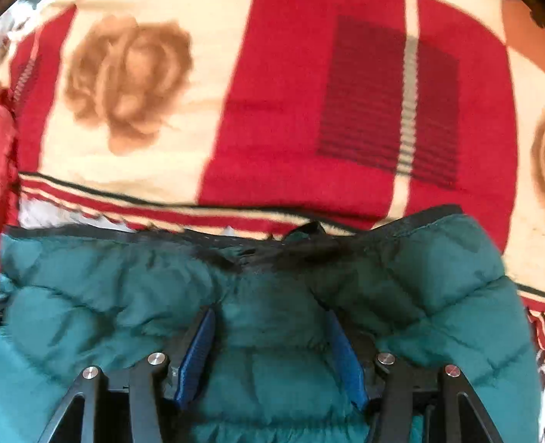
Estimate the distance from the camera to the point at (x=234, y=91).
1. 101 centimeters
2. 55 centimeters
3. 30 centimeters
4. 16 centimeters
4

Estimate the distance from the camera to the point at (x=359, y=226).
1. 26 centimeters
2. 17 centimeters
2

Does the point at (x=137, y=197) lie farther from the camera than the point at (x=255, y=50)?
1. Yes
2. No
1

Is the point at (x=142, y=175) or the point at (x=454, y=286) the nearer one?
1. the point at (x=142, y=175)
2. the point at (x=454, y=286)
2

